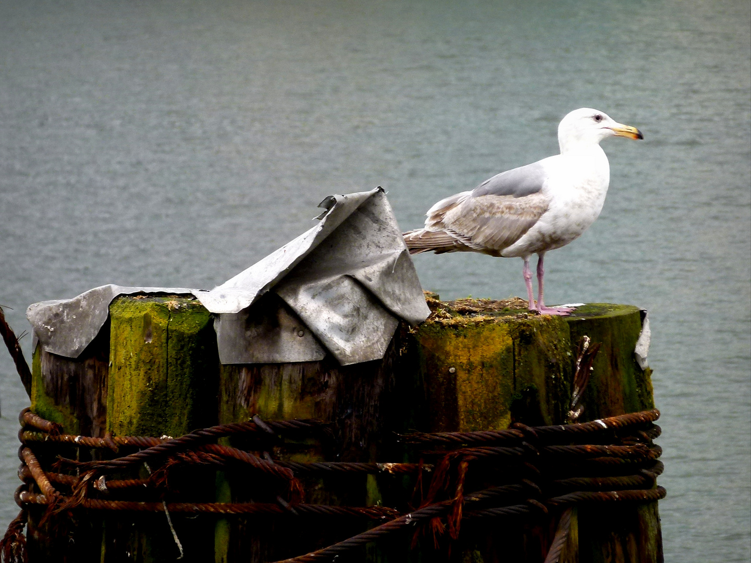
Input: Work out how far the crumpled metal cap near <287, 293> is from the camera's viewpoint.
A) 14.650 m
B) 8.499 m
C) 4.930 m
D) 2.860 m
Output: D)
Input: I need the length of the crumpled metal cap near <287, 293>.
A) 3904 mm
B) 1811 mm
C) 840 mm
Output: C)
